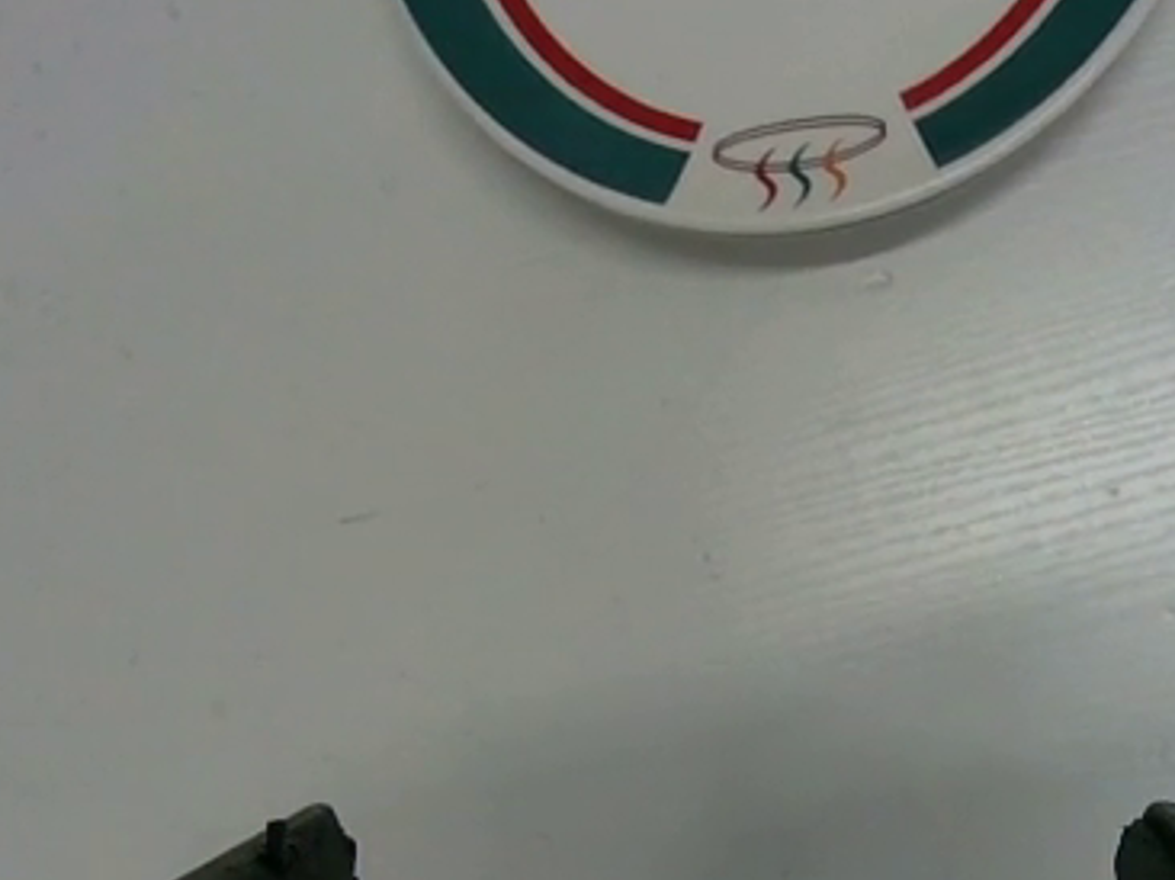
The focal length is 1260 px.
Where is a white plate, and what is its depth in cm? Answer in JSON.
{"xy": [714, 40], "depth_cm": 30.6}
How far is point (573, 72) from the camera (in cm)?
30.6
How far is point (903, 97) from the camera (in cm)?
29.7
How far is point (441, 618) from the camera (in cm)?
33.4
